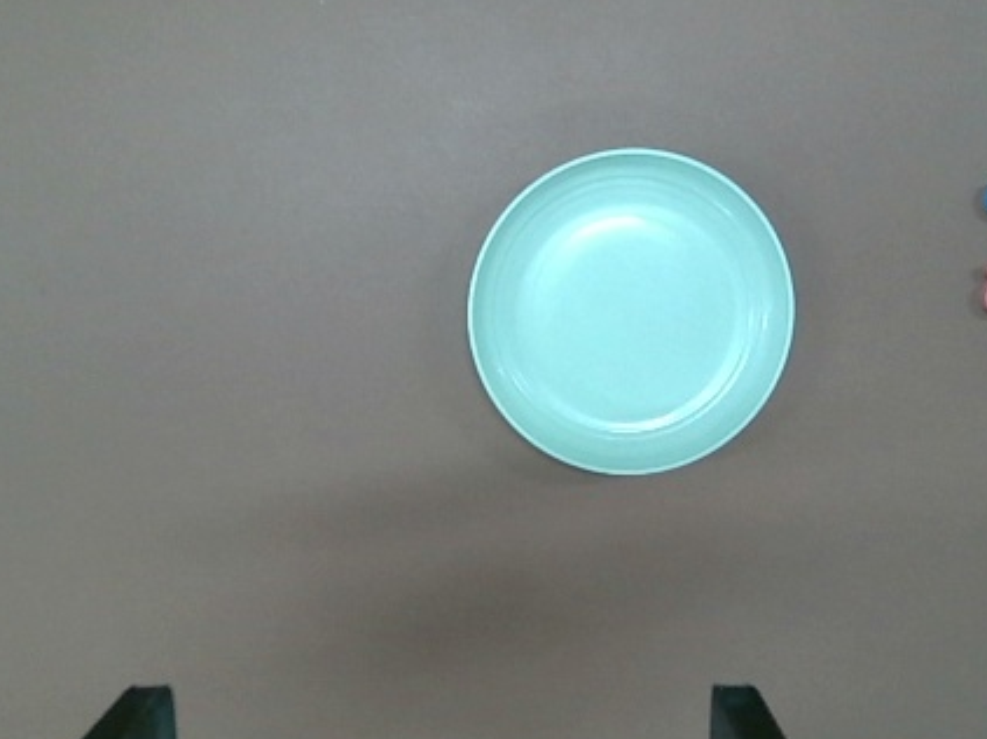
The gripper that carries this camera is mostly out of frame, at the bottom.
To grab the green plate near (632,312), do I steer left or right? Right
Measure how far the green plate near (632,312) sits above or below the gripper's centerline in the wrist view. 5.9 centimeters up
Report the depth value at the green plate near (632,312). 56.5 centimeters
